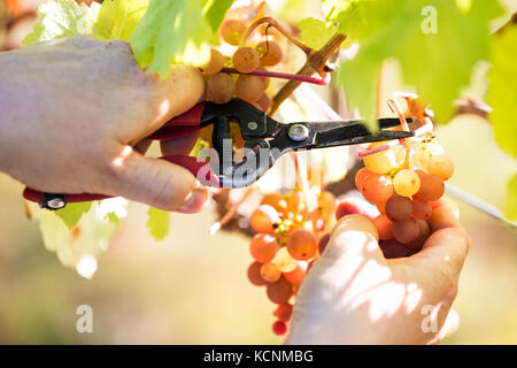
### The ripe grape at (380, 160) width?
15 mm.

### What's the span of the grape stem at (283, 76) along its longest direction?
53 mm.

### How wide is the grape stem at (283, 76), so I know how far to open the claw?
3 mm.

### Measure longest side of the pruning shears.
186 mm.

